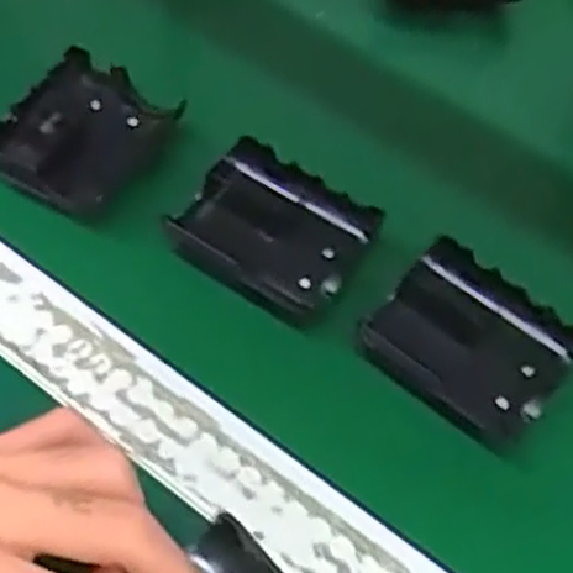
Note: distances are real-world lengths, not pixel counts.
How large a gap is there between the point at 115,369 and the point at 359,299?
10.9cm

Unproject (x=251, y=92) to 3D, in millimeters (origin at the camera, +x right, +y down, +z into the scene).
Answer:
(-19, -105, 500)

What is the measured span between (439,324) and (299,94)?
16.3cm

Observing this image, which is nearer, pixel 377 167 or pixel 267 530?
pixel 267 530

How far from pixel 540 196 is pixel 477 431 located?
0.16 metres

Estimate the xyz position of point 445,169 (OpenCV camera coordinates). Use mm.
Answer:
(83, -62, 494)

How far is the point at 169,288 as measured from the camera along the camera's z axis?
0.44m

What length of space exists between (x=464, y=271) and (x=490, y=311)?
0.069 feet

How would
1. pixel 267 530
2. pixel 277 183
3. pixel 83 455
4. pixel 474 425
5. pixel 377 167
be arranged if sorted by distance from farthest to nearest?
pixel 377 167 → pixel 277 183 → pixel 474 425 → pixel 267 530 → pixel 83 455

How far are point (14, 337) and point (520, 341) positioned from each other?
215mm

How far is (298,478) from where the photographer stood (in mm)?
364

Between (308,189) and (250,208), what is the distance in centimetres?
2.8

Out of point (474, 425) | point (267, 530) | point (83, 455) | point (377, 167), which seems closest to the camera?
point (83, 455)

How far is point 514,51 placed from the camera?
0.54 meters

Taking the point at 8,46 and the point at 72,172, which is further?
the point at 8,46

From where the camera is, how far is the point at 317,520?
35.6 centimetres

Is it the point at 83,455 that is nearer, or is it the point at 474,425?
the point at 83,455

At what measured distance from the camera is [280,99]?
0.50m

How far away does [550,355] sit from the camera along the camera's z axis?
403mm

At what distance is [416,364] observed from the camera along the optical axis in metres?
0.39

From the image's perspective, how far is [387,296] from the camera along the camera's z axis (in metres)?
0.41

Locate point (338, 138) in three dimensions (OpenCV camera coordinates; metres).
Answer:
(0.027, -0.077, 0.488)

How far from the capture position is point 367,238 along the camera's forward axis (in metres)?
0.42
